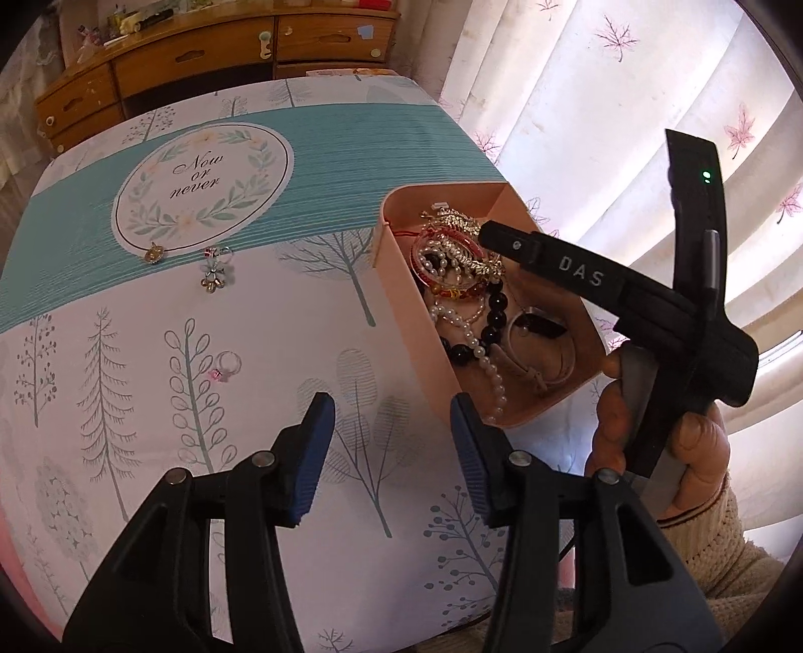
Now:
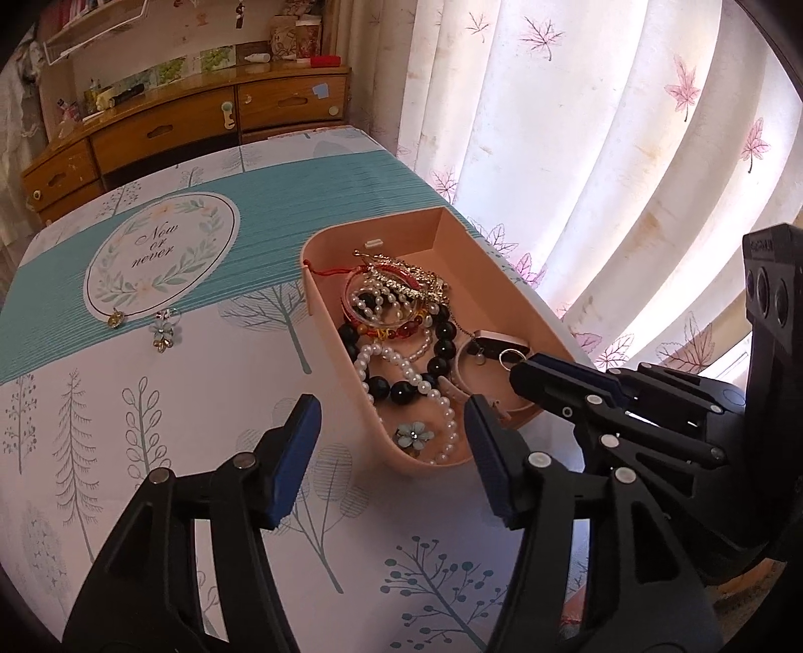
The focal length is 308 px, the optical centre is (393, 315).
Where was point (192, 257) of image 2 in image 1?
[242, 192]
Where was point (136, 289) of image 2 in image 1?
[177, 222]
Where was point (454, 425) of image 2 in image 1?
[502, 389]
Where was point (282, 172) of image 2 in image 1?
[335, 112]
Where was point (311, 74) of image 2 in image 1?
[357, 14]
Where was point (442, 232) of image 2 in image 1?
[501, 206]
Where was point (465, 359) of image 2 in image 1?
[513, 330]
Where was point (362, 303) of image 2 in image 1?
[428, 263]
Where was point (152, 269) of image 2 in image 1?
[195, 202]
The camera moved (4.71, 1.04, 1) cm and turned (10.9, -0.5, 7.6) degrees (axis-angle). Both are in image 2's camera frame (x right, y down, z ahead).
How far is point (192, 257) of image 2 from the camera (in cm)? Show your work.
Match in image 1: (242, 192)
Lens distortion: too large to triangulate
Depth by eye: about 24.6 cm
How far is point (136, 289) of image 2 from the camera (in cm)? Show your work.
Match in image 1: (177, 222)
Lens distortion: too large to triangulate
Depth by eye: about 21.4 cm
